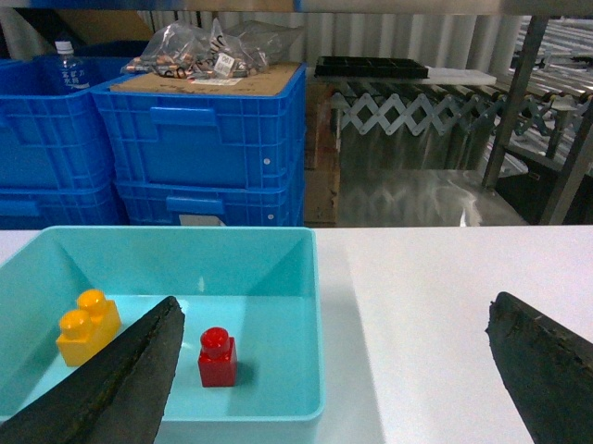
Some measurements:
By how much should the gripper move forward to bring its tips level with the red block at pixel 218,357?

approximately 16.1 centimetres

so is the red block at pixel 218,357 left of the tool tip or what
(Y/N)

Y

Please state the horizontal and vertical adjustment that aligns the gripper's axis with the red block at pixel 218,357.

8.8 centimetres to the left / 20.3 centimetres down

